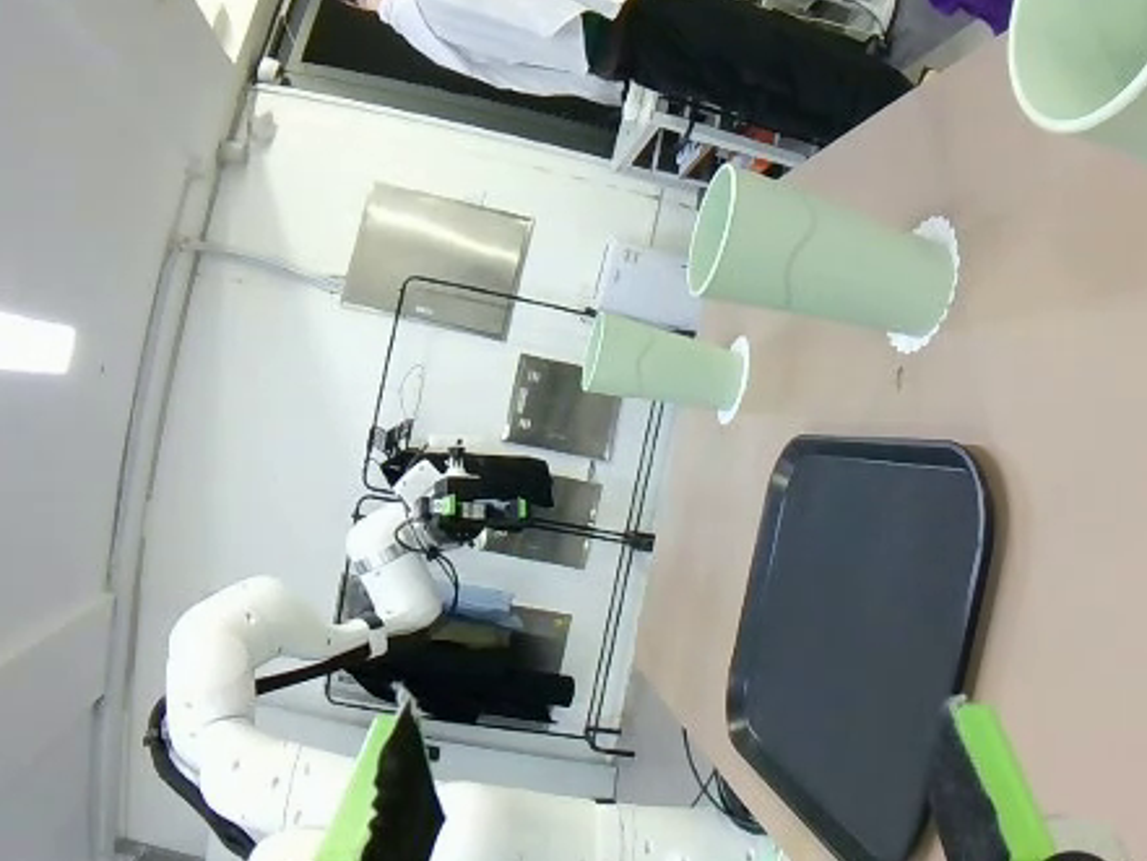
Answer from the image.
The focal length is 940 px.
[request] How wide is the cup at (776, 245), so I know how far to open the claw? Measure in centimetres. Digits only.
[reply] 7
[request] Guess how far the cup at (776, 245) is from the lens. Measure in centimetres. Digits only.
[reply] 57
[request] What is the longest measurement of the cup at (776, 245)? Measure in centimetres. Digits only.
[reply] 18
